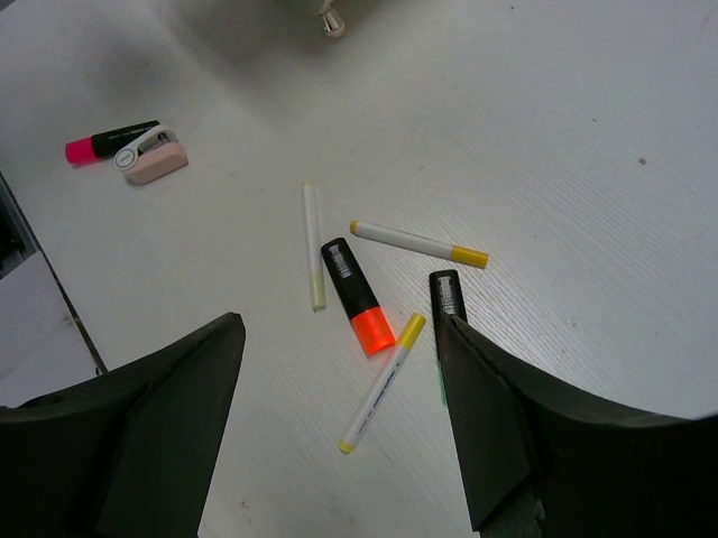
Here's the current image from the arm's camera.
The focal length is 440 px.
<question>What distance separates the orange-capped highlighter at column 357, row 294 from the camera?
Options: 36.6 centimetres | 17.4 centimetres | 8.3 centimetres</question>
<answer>36.6 centimetres</answer>
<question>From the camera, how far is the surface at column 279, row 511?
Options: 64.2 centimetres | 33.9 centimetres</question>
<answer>33.9 centimetres</answer>
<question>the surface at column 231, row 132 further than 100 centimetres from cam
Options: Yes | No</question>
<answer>No</answer>
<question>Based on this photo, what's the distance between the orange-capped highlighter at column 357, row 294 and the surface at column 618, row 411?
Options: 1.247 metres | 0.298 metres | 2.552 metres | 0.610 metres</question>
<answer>0.298 metres</answer>
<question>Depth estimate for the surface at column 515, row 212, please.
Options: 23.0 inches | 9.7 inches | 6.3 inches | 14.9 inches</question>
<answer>14.9 inches</answer>
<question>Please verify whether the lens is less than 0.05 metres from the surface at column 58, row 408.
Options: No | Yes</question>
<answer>No</answer>
